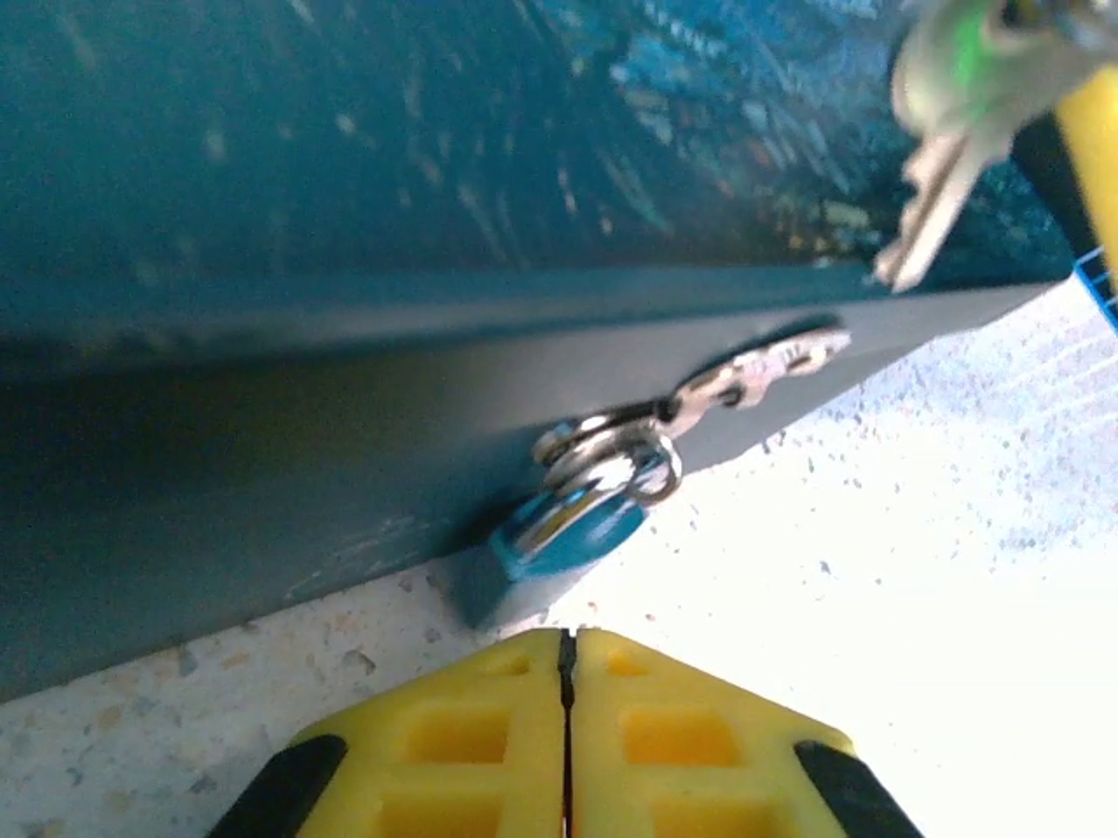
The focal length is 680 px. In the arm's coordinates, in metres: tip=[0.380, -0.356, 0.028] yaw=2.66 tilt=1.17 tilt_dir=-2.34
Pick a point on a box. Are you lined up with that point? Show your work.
Box: at (351, 262)
Spot straight below the gripper: (514, 689)
Gap right in the image ~ -0.048 m
Gap up in the image ~ 0.004 m
Image right, in the arm's axes = (cos(yaw), sin(yaw)) = (cos(2.66), sin(2.66)) = (-0.886, 0.463)
Image up, in the arm's axes = (-sin(yaw), cos(yaw)) = (-0.463, -0.886)
Move = gap right * image right + gap up * image up = -0.048 * (-0.886, 0.463) + 0.004 * (-0.463, -0.886) = (0.041, -0.026) m
New position = tip + move = (0.380, -0.356) + (0.041, -0.026) = (0.421, -0.382) m
Distance to move = sqrt(0.041**2 + (-0.026)**2) = 0.049 m
Lined up (within 0.02 m)? 0.049 >= 0.02, so no
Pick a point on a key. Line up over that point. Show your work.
Key: at (935, 199)
Spot straight below the gripper: (514, 689)
Gap right in the image ~ -0.003 m
Gap up in the image ~ 0.027 m
Image right, in the arm's axes = (cos(yaw), sin(yaw)) = (cos(2.66), sin(2.66)) = (-0.886, 0.463)
Image up, in the arm's axes = (-sin(yaw), cos(yaw)) = (-0.463, -0.886)
Move = gap right * image right + gap up * image up = -0.003 * (-0.886, 0.463) + 0.027 * (-0.463, -0.886) = (-0.010, -0.025) m
New position = tip + move = (0.380, -0.356) + (-0.010, -0.025) = (0.370, -0.381) m
Distance to move = sqrt((-0.010)**2 + (-0.025)**2) = 0.027 m
Lined up before moving (within 0.02 m)? 0.027 >= 0.02, so no
